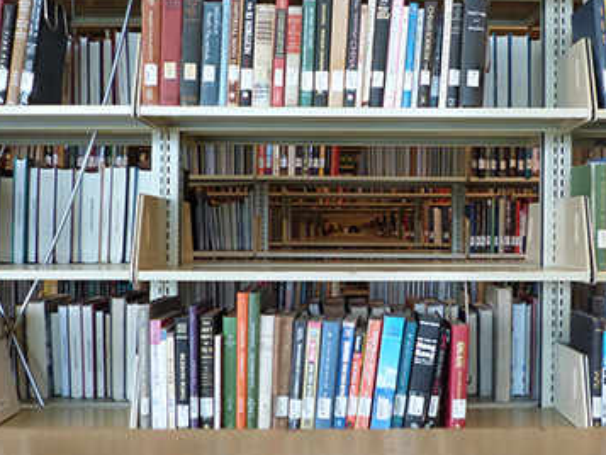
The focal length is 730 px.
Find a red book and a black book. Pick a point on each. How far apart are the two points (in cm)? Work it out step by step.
Red book: pixel (241, 357), depth ≈ 144.5 cm
Black book: pixel (381, 44), depth ≈ 145.2 cm
Offset in the image plane ≈ 67.7 cm
Depth offset = 145.2 - 144.5 = 0.7 cm
Distance = √(offset in the image plane² + depth offset²) = √(67.7² + 0.7²) = 67.7 cm
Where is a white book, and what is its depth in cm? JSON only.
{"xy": [369, 44], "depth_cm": 145.5}
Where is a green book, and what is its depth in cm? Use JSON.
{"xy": [253, 360], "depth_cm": 144.7}
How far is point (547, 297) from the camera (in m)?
1.64
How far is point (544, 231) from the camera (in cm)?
163.4
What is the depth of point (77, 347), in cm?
160.0
